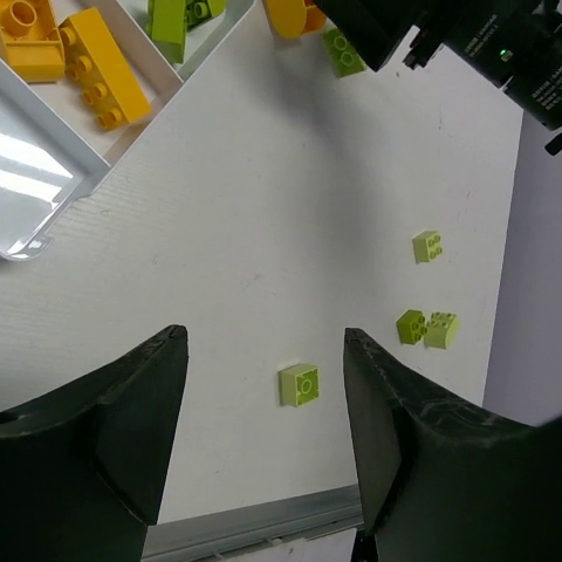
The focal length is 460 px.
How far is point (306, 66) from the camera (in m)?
0.429
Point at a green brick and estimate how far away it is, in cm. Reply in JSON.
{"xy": [301, 383], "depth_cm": 42.9}
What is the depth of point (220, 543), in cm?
40.4
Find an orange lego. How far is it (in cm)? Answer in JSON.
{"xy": [97, 67], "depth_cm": 26.6}
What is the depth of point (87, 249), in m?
0.304
